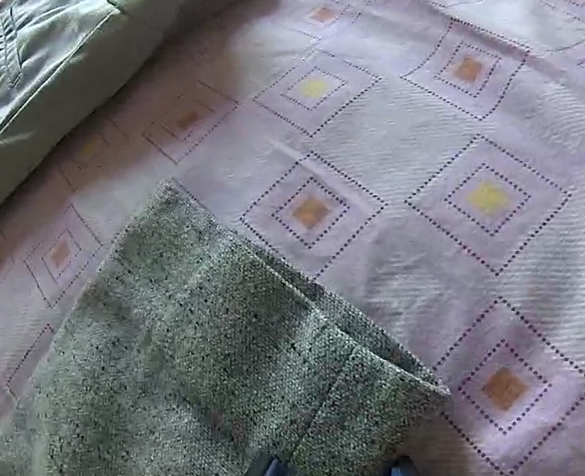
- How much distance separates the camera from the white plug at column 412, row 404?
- No white plug visible
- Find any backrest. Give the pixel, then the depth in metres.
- Not visible
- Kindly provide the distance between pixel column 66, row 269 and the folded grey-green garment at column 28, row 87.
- Roughly 0.109 metres
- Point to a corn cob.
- Corn cob not found
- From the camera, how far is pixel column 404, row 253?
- Roughly 0.169 metres
